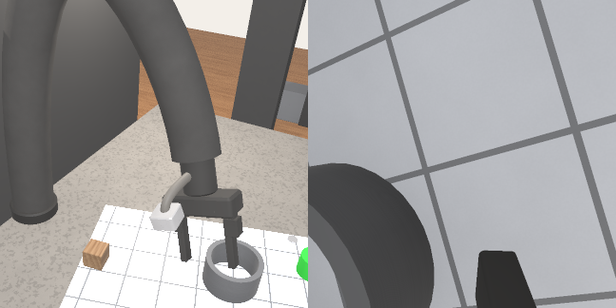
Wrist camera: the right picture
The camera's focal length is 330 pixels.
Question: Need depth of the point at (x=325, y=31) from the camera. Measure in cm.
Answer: 14.5 centimetres

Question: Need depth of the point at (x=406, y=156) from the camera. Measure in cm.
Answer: 13.8 centimetres

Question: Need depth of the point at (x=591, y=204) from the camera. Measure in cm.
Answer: 12.0 centimetres

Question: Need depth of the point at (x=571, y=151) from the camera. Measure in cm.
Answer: 12.1 centimetres

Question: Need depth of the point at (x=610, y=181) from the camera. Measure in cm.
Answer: 11.8 centimetres

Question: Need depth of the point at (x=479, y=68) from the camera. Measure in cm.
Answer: 12.7 centimetres

